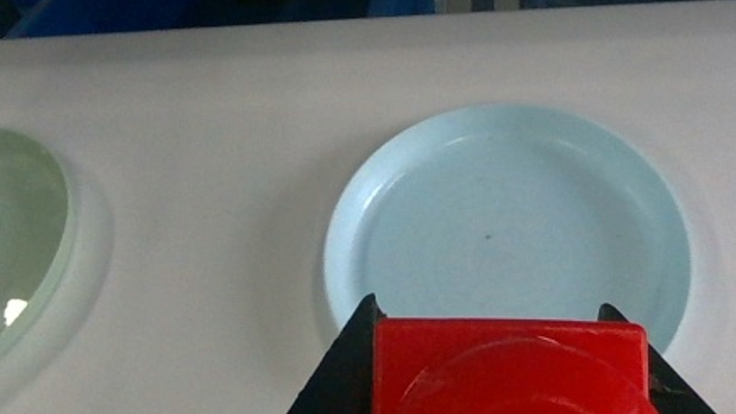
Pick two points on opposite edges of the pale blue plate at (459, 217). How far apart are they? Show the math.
Actual size ≈ 17.9 cm
Endpoints: (334, 210), (687, 232)
Size in pixels = √((687 − 334)² + (232 − 210)²) = 354 px
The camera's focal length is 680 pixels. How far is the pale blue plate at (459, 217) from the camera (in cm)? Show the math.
Distance = focal length × actual size ÷ size in pixels = 680 × 17.9 ÷ 354 = 34.4 cm
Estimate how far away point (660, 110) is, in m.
0.40
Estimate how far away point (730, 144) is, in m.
0.38
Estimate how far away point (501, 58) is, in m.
0.44
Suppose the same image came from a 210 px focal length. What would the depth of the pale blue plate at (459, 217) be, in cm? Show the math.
Distance = focal length × actual size ÷ size in pixels = 210 × 17.9 ÷ 354 = 10.6 cm
